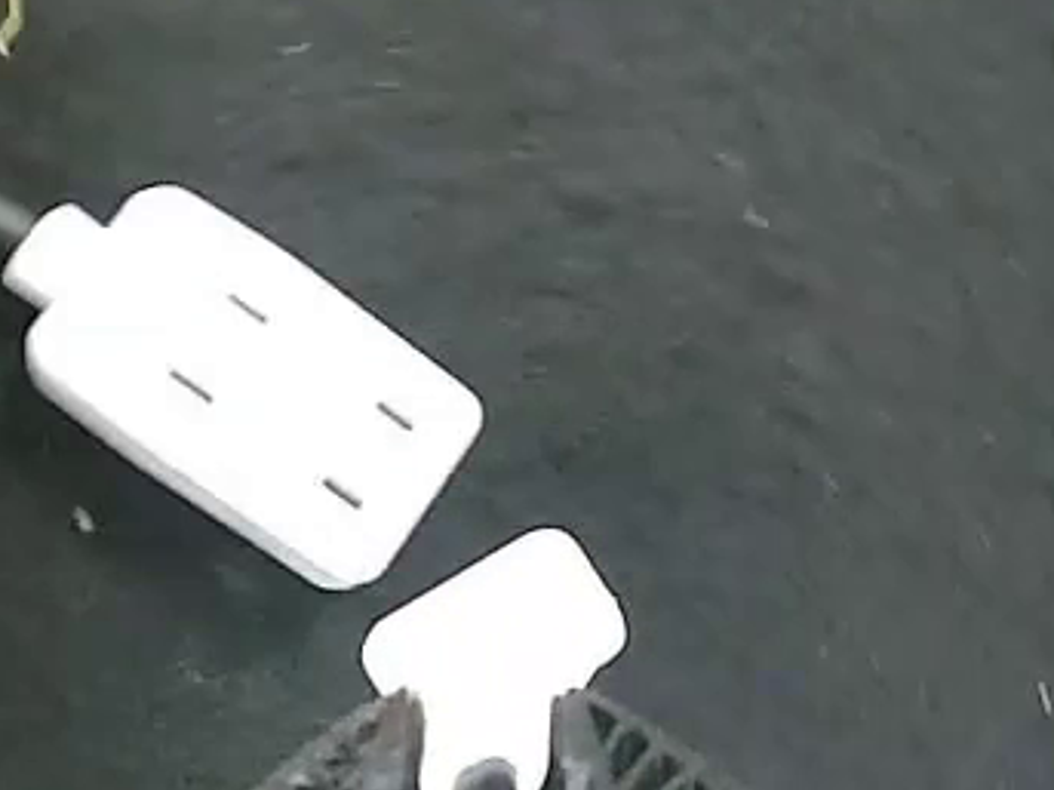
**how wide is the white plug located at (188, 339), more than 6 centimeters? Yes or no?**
No

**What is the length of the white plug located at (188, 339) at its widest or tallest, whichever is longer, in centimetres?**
Roughly 5.7 centimeters

